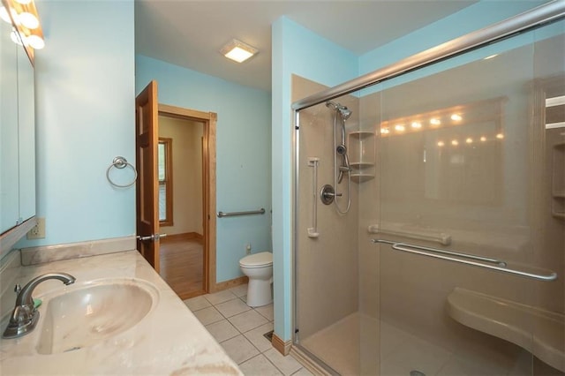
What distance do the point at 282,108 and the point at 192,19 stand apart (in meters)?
0.98

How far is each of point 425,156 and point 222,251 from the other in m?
2.29

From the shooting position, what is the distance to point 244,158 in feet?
9.95

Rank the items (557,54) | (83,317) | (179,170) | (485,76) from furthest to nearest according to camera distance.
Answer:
(179,170) > (485,76) > (557,54) > (83,317)

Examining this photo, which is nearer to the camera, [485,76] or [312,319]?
[485,76]

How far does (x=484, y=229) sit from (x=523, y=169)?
0.43 metres

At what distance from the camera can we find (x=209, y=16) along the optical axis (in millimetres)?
1797

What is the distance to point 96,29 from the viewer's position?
58.6 inches

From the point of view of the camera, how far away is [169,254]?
4203 mm

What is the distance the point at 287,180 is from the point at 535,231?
1561 mm

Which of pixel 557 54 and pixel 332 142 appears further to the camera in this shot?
pixel 332 142

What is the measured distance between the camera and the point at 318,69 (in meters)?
2.04

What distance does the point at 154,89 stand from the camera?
1.55 metres

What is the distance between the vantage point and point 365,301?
2311mm

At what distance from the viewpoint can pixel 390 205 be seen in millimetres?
2064

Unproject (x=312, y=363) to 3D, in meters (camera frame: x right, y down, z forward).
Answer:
(0.21, 1.23, 1.69)

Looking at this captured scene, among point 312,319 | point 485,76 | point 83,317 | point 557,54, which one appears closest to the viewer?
point 83,317

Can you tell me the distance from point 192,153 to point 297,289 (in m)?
4.30

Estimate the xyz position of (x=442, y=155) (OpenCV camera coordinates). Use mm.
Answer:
(1207, -243, 1808)

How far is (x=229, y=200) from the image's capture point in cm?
290

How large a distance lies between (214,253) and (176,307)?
2018mm

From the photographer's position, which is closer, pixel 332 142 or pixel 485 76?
pixel 485 76

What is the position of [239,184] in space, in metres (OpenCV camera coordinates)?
(-0.53, -0.05, 2.99)
